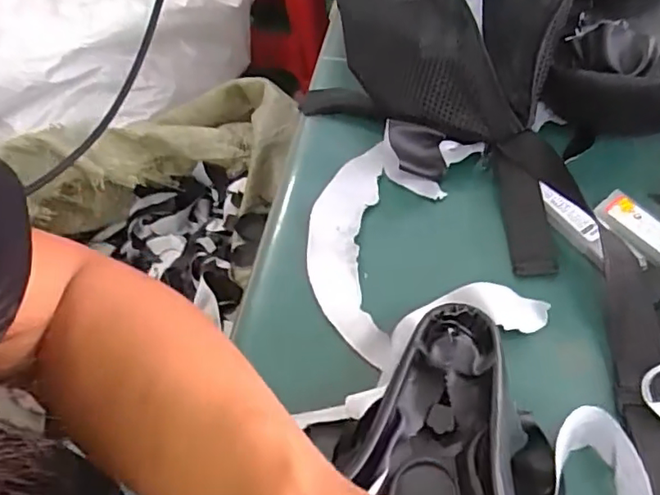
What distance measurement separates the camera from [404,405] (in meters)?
0.276

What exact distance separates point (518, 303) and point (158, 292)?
0.204 metres

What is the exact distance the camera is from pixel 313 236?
378 millimetres

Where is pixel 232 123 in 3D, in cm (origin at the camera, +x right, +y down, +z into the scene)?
(-15.6, -20.5, 92.9)

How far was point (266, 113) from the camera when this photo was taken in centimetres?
80.1

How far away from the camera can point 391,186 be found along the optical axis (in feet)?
1.312

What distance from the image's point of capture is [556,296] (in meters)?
0.343

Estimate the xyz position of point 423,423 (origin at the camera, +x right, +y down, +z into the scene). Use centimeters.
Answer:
(4.5, 8.2, 27.3)

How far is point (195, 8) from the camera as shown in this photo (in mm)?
1231

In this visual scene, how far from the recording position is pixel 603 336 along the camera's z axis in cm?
32.7

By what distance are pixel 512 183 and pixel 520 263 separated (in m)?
0.065

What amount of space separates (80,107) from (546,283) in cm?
105.2

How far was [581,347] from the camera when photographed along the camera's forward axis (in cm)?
32.5

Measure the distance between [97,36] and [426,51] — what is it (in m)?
0.972

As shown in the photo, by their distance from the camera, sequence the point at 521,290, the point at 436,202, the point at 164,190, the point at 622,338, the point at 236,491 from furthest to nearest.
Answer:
the point at 164,190, the point at 436,202, the point at 521,290, the point at 622,338, the point at 236,491

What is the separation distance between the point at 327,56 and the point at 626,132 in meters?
0.251

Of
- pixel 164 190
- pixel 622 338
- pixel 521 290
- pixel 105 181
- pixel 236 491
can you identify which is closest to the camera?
pixel 236 491

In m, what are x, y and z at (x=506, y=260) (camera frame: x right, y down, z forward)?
(0.115, 0.007, 0.359)

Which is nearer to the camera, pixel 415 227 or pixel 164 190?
pixel 415 227

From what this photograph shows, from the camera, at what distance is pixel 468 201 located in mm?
384

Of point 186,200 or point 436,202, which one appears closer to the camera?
point 436,202

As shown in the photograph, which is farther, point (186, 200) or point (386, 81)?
point (186, 200)
